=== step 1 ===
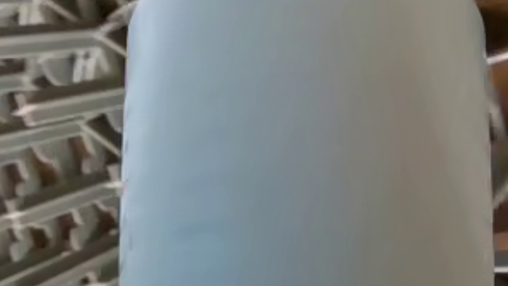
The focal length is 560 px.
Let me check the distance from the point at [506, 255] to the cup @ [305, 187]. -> That's roughly 15.4 cm.
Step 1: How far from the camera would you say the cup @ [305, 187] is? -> It's 7.4 cm away.
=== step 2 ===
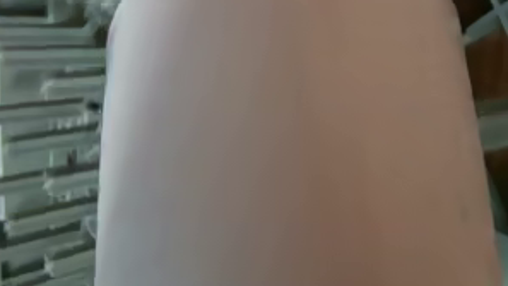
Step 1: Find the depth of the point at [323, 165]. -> 7.5 cm from the camera.
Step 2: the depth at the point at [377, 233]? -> 6.8 cm or so.
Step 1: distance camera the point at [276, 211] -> Roughly 7.4 cm from the viewpoint.
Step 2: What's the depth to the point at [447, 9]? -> The depth is 9.4 cm.
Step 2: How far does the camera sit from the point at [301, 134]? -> I'd say 7.2 cm.
